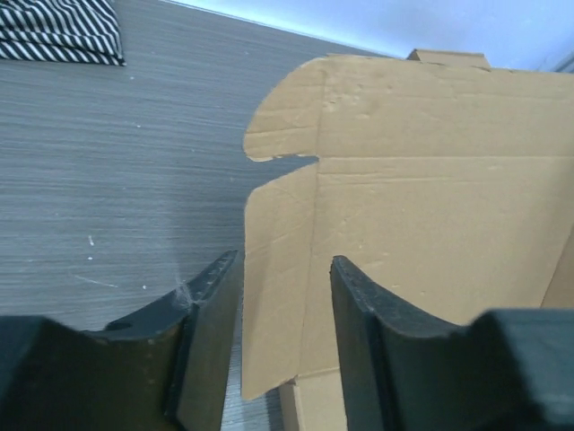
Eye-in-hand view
- For the cardboard at (439, 181), what's the left/right correction for the gripper?
- Right 10.7 cm.
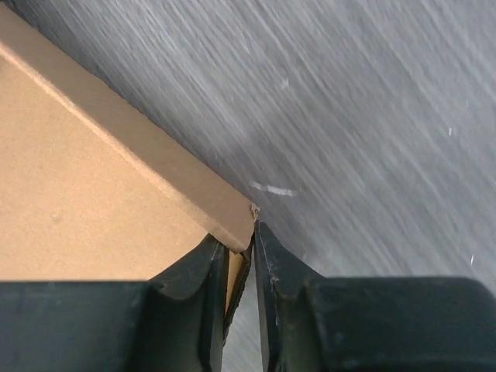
- For the cardboard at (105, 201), what's the left/right correction for the gripper?
- Left 7.7 cm.
